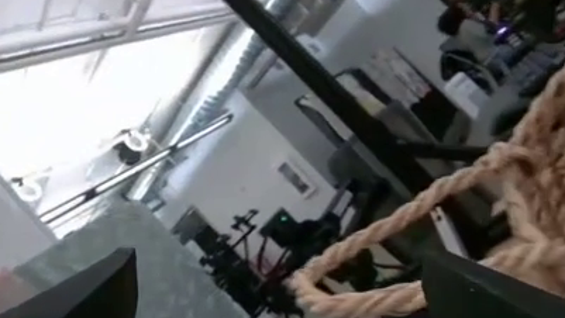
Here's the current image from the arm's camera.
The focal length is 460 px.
### Tell me the distance from the camera to the surface at (x=99, y=55). Round it.
3.7 meters.

### camera distance: the surface at (x=26, y=47) less than the surface at (x=513, y=90)?
No.

### How far does the surface at (x=382, y=300) lie from the point of view of this shot? Round it.
0.2 meters.

### Identify whichever of the surface at (x=503, y=116) and the surface at (x=541, y=248) lies farther from the camera.
The surface at (x=503, y=116).

### Guess how far the surface at (x=116, y=38) is from the lens. Round it.
3.4 meters.

### If I drew a straight line from the surface at (x=99, y=55) to the surface at (x=541, y=248), how long would it be? Round it.
3.9 meters.

